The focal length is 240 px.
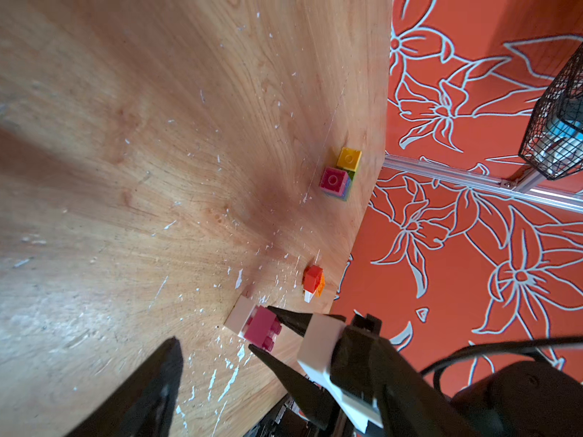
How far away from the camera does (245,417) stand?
375 mm

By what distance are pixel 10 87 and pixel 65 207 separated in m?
0.042

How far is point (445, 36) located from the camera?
0.476 m

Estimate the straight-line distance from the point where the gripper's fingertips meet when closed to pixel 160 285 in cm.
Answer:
9.7

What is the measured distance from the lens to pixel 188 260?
16.9 centimetres

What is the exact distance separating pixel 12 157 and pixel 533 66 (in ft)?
2.334

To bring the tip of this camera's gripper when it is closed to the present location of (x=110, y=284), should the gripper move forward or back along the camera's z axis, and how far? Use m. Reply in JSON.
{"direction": "forward", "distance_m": 0.027}

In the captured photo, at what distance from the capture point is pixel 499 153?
0.716m

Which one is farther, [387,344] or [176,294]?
[176,294]

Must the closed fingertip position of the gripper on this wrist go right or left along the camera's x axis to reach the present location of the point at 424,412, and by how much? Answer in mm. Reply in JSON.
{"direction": "right", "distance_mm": 39}

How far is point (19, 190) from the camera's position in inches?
3.21

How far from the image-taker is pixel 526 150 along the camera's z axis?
468 millimetres

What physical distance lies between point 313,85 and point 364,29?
15.9 cm

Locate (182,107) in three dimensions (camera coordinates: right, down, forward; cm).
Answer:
(-6.1, -5.8, 12.9)

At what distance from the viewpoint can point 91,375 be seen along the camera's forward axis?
0.423ft

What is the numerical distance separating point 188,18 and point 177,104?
0.039 m

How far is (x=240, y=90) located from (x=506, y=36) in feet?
1.759

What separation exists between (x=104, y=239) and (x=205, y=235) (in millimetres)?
70

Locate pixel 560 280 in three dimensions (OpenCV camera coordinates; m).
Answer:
(0.735, 0.158, 0.730)

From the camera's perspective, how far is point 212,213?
0.177 meters

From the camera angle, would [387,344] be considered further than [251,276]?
No

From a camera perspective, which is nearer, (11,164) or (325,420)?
(11,164)

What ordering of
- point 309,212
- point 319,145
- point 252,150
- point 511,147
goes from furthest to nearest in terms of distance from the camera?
point 511,147 → point 309,212 → point 319,145 → point 252,150

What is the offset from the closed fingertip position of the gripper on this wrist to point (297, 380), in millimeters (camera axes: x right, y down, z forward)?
(11, 87, 127)

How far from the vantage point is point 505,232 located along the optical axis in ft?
2.596

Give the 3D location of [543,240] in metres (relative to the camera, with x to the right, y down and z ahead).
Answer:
(0.723, 0.060, 0.761)

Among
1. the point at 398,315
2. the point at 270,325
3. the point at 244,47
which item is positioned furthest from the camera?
the point at 398,315
